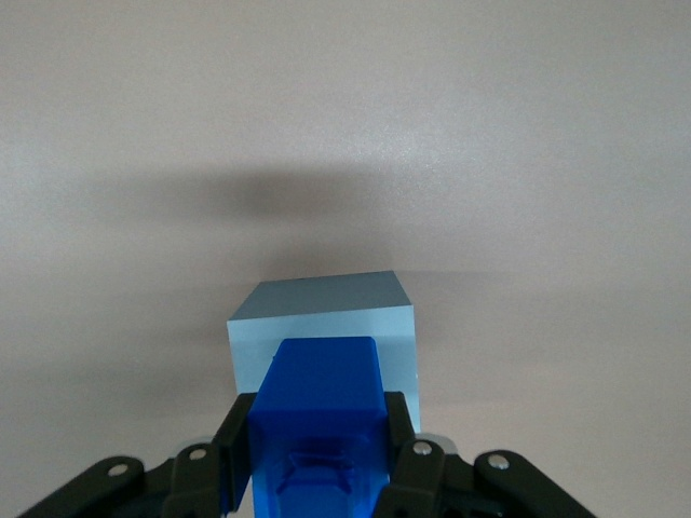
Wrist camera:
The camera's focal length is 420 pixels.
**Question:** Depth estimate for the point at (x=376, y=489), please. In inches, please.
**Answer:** About 5.3 inches.

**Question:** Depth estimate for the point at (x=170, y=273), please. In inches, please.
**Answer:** About 10.8 inches.

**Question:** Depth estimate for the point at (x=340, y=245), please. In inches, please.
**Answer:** About 10.8 inches.

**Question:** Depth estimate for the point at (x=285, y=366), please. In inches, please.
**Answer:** About 6.8 inches.

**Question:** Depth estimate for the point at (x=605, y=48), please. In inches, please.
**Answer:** About 10.0 inches.

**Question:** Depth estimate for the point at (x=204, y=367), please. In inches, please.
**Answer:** About 11.3 inches.

